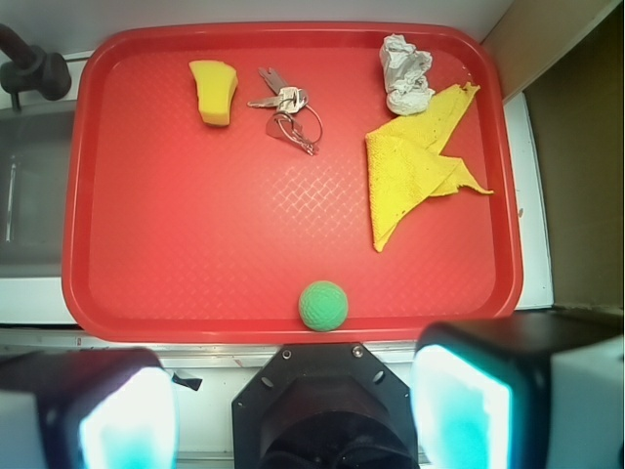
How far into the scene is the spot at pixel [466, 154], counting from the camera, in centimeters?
31.2 centimeters
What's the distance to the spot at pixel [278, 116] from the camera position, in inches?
12.1 inches
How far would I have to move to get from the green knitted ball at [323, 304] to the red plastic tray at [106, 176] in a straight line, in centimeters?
23.3 centimeters
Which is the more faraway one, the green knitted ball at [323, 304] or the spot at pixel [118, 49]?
The spot at pixel [118, 49]
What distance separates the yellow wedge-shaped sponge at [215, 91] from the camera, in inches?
11.3 inches
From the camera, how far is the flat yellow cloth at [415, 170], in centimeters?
28.6 centimeters
